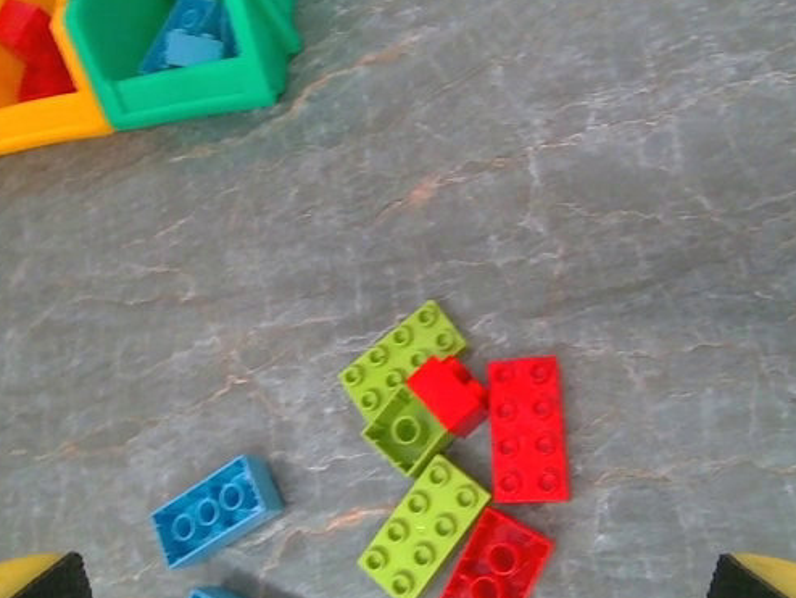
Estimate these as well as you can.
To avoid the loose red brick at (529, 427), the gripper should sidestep left.
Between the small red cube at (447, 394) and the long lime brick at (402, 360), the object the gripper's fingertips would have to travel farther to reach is the long lime brick.
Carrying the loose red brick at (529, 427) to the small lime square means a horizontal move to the left in the frame.
